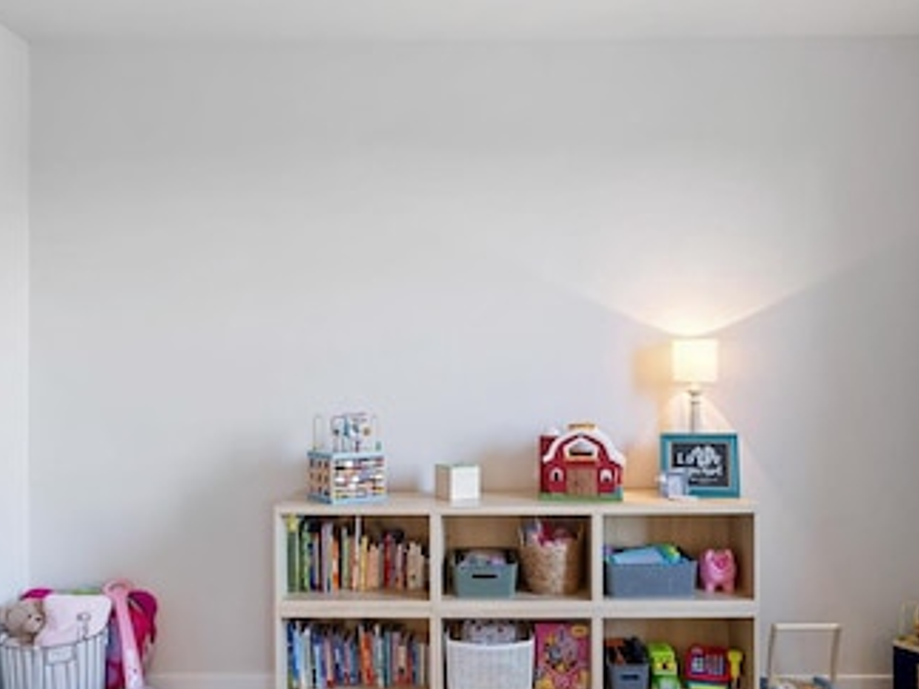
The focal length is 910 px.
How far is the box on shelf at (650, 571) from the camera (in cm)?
336.7
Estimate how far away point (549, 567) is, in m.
3.41
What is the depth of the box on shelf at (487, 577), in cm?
339.6
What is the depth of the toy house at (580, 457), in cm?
345.5
